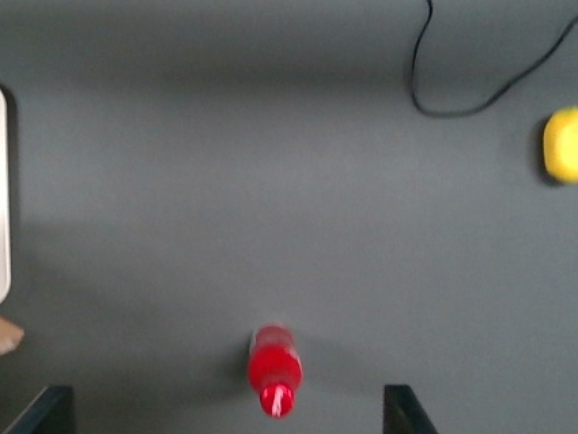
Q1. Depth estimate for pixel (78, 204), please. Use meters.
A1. 0.593 m

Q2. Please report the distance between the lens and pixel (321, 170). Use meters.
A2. 0.611 m

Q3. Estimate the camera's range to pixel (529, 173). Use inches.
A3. 24.7 in

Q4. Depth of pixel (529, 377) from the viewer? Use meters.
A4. 0.630 m

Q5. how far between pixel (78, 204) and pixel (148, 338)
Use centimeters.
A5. 17.5 cm

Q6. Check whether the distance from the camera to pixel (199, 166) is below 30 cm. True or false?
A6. false

